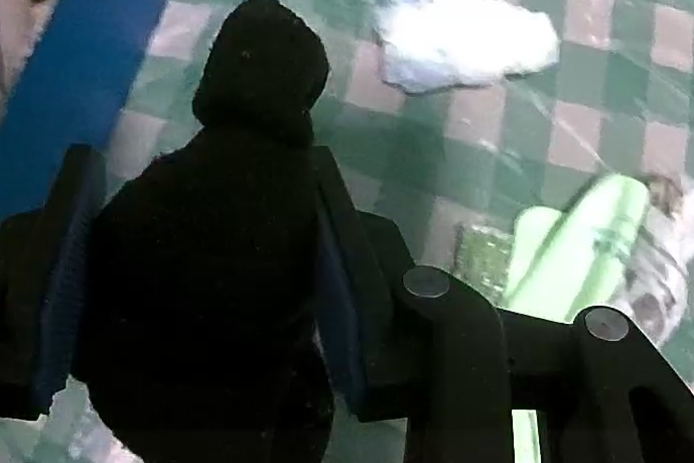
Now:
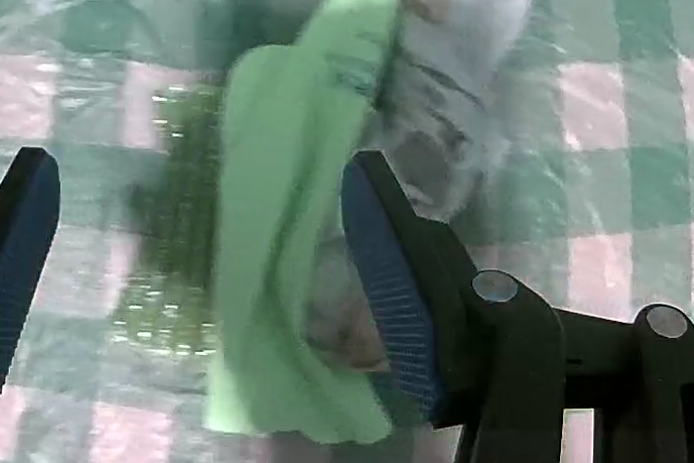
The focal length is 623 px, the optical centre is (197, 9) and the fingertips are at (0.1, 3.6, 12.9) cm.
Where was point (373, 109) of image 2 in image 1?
[623, 273]
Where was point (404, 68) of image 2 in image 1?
[645, 246]
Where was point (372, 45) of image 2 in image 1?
[629, 226]
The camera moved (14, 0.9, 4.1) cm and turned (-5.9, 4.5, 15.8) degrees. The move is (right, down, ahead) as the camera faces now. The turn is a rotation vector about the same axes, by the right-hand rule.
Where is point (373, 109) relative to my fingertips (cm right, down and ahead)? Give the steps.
Same point in image 1: (623, 273)
Lens distortion: too large to triangulate
Estimated depth: about 19.8 cm
Right of the camera: about 5.8 cm
Down from the camera: about 3.3 cm
Offset = (right, down, depth) - fingertips = (5.8, 3.3, 19.8) - (0.1, 3.6, 12.9) = (5.7, -0.3, 6.9) cm
Between the fingers? no
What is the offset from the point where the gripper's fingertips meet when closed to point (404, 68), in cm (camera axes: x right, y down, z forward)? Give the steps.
Same point in image 1: (645, 246)
Lens distortion: too large to triangulate
Estimated depth: about 19.8 cm
Right of the camera: about 6.8 cm
Down from the camera: about 1.9 cm
Offset = (right, down, depth) - fingertips = (6.8, 1.9, 19.8) - (0.1, 3.6, 12.9) = (6.7, -1.7, 6.9) cm
Between the fingers? no
